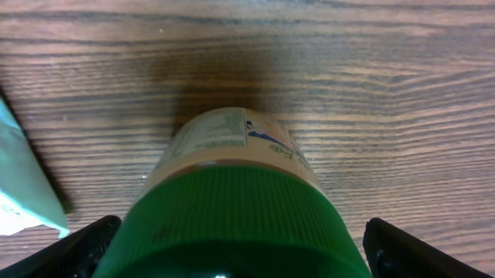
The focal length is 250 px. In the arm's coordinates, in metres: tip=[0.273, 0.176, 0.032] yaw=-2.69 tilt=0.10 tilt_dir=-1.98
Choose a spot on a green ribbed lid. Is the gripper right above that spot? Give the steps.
Green ribbed lid: at (233, 221)
Spot straight below the gripper: (240, 177)
Offset right in the picture ≈ -0.004 m
Offset up in the picture ≈ 0.032 m, ignoring height (the point only appears below the landing spot because of the viewpoint)
Picture right, in the arm's axes = (cos(yaw), sin(yaw)) = (cos(-2.69), sin(-2.69)) = (-0.900, -0.436)
Picture up, in the arm's axes = (-sin(yaw), cos(yaw)) = (0.436, -0.900)
Move = offset right × picture right + offset up × picture up = -0.004 × (-0.900, -0.436) + 0.032 × (0.436, -0.900) = (0.018, -0.027) m
New position = tip + move = (0.273, 0.176) + (0.018, -0.027) = (0.291, 0.149) m
Distance to move = √(0.018² + (-0.027)²) = 0.032 m
Lined up (within 0.02 m)? 0.032 ≥ 0.02, so no
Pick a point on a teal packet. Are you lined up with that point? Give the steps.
Teal packet: at (32, 208)
Spot straight below the gripper: (240, 177)
Offset right in the picture ≈ -0.096 m
Offset up in the picture ≈ -0.005 m
Picture right, in the arm's axes = (cos(yaw), sin(yaw)) = (cos(-2.69), sin(-2.69)) = (-0.900, -0.436)
Picture up, in the arm's axes = (-sin(yaw), cos(yaw)) = (0.436, -0.900)
Move = offset right × picture right + offset up × picture up = -0.096 × (-0.900, -0.436) + (-0.005) × (0.436, -0.900) = (0.084, 0.046) m
New position = tip + move = (0.273, 0.176) + (0.084, 0.046) = (0.357, 0.222) m
Distance to move = √(0.084² + 0.046²) = 0.096 m
Lined up (within 0.02 m)? 0.096 ≥ 0.02, so no
